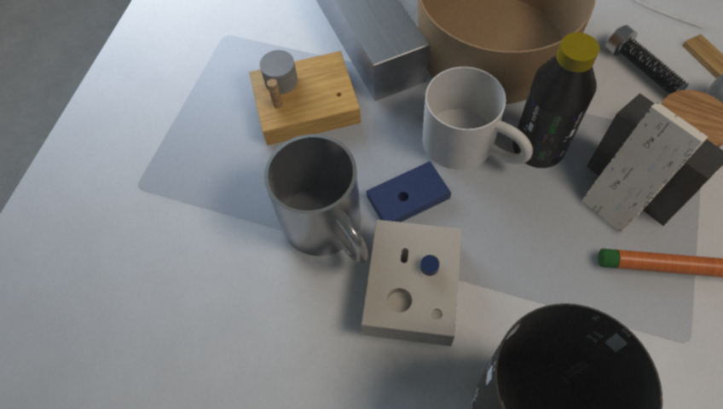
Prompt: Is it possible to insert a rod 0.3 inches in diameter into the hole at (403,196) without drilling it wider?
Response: Yes.

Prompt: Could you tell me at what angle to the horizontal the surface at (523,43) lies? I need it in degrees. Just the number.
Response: 0

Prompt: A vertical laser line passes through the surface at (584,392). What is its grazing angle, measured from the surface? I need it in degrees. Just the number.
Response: 3

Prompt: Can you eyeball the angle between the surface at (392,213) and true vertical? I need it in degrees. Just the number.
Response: 90

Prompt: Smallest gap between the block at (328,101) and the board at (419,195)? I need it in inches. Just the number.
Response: 3.2

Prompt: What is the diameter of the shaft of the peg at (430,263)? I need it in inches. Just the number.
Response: 0.6

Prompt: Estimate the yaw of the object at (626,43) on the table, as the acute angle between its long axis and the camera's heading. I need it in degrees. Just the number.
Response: 28

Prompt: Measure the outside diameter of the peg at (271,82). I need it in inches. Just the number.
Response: 0.4

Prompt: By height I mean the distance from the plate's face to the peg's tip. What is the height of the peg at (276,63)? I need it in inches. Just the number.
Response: 1.1

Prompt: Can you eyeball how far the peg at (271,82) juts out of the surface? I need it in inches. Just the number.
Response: 1.4

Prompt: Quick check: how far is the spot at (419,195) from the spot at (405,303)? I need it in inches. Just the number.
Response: 4.3

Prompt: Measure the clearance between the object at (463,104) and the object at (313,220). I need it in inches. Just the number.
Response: 3.4

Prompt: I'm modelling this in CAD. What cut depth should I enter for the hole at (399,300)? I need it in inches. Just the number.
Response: 0.4

